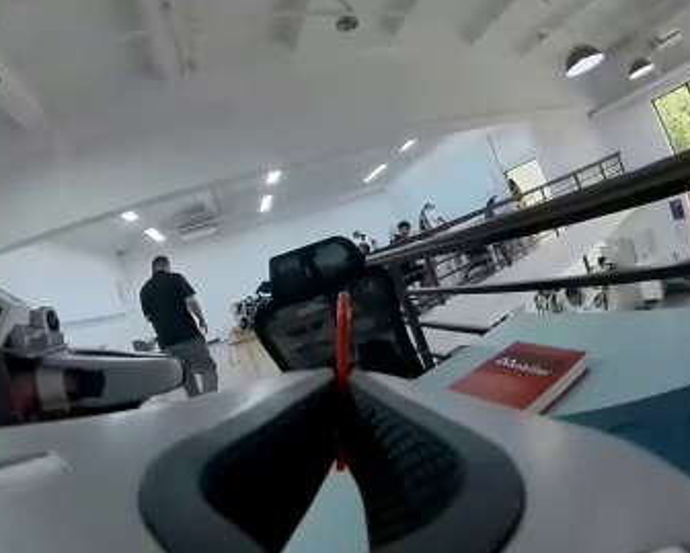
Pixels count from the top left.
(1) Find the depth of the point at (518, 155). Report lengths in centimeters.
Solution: The camera is 456.5 centimeters from the point at (518, 155).
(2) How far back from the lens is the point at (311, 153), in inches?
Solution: About 117.4 inches.
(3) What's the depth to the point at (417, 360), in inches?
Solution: It's about 43.3 inches away.
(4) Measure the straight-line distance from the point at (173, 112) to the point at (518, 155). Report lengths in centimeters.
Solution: Somewhere around 513.0 centimeters.
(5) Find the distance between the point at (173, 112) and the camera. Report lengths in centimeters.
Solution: It's about 256.4 centimeters away.
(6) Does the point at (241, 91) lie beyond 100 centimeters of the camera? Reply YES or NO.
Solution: YES
